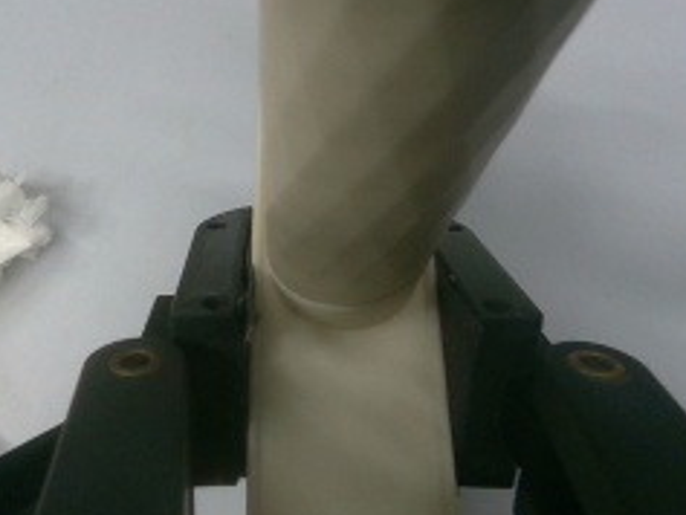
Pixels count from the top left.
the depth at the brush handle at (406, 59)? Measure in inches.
Somewhere near 1.8 in.
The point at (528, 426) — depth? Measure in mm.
78 mm from the camera.
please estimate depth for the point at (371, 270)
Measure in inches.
Depth: 3.0 in.
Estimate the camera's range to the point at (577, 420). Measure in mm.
The depth is 66 mm.
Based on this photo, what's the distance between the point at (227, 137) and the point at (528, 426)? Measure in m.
That's roughly 0.155 m.
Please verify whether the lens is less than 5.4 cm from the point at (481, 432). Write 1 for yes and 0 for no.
0
